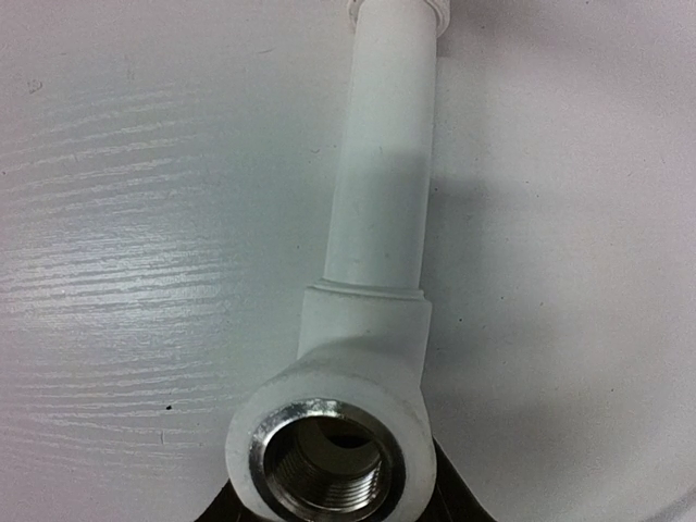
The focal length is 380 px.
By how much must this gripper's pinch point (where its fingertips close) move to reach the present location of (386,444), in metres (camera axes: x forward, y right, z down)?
(-0.040, 0.005, -0.022)

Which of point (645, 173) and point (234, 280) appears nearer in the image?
point (234, 280)

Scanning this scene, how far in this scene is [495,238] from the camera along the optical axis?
0.125 meters

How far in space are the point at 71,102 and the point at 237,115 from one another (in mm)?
59

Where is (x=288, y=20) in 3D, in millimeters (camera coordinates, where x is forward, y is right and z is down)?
(110, -18, -83)

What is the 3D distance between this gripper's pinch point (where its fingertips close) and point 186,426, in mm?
50

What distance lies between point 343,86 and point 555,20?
124 millimetres

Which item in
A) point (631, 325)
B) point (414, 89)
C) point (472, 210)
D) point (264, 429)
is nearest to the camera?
point (264, 429)

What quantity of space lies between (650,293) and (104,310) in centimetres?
23.7

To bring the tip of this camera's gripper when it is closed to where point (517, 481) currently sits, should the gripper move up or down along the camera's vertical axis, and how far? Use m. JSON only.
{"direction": "down", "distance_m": 0.042}

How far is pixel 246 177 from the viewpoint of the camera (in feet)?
0.351

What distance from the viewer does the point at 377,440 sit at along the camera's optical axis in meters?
0.055

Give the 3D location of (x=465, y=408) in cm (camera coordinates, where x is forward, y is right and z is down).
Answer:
(12.2, 4.5, 5.2)

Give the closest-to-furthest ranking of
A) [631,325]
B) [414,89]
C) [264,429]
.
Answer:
[264,429]
[414,89]
[631,325]

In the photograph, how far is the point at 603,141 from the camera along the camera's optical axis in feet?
0.459

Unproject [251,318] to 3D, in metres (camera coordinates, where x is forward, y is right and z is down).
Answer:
(0.107, -0.026, 0.016)

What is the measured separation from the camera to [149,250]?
101 mm

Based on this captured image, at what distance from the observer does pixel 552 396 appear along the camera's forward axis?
0.131 metres

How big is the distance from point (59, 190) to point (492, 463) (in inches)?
7.19

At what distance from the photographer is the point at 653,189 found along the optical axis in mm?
149

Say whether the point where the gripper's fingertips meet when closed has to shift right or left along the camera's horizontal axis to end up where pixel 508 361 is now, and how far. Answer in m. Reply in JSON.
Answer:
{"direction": "right", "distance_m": 0.060}

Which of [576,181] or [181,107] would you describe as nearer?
[181,107]

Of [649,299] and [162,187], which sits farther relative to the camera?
[649,299]

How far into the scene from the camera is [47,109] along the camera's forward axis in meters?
0.092

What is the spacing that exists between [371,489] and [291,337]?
2.23 inches

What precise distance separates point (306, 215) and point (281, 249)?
0.012m

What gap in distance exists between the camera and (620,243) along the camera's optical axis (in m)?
0.141
